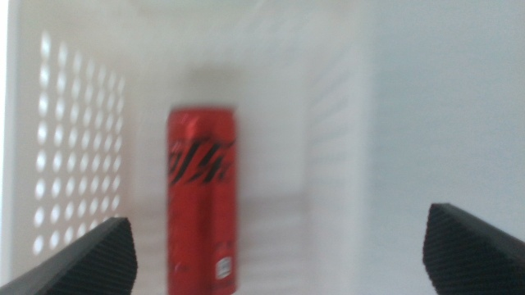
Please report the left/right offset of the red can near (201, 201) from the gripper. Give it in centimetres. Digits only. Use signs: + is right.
-4.7
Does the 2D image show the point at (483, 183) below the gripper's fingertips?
No
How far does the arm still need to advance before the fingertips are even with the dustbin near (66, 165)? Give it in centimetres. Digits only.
11.0
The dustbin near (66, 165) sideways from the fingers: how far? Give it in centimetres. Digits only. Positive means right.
-12.4
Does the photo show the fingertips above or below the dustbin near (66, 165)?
Below
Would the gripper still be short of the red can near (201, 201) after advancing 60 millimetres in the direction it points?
Yes
